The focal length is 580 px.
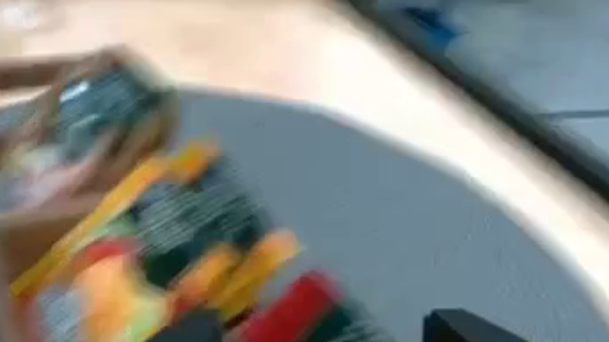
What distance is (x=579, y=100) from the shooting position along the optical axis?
278.4 cm

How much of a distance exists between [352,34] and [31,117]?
377 millimetres

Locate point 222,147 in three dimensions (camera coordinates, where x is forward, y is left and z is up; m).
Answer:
(0.348, 0.049, 0.013)

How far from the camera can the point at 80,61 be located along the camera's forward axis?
254 mm

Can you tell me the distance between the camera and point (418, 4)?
3181 mm

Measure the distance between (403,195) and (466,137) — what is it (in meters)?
0.110

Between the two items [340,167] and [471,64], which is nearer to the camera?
[340,167]

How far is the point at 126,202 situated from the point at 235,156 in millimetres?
145

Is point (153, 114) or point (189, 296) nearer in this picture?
point (189, 296)

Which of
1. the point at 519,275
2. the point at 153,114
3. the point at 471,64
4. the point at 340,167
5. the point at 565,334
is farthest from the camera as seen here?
the point at 471,64

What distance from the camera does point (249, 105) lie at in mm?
401

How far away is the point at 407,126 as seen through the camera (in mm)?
422

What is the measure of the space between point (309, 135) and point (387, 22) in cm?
23.8

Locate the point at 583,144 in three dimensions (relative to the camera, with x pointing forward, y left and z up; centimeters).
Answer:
(42.5, -19.6, 1.8)

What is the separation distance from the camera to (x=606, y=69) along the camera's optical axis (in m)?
3.213

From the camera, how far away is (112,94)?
0.233 metres

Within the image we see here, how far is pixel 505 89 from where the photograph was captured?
1.553 feet

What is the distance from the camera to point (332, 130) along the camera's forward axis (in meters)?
0.393

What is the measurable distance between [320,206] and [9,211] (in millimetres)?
164

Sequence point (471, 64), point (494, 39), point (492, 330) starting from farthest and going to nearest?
point (494, 39) → point (471, 64) → point (492, 330)

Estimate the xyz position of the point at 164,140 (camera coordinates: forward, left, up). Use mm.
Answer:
(217, 53, 11)

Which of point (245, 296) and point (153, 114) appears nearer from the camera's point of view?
point (245, 296)

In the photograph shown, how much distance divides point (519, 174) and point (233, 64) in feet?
0.731
